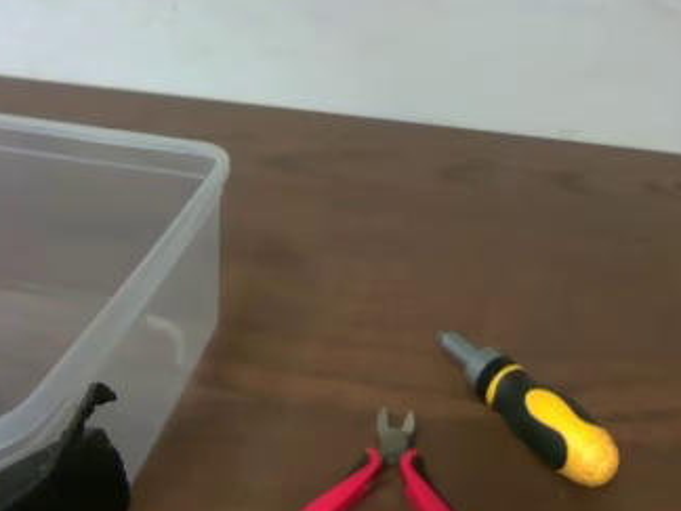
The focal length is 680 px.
(1) Is the stubby yellow-and-black screwdriver small enough across to fit a 40 millimetres opening? Answer yes or no.
Solution: Yes
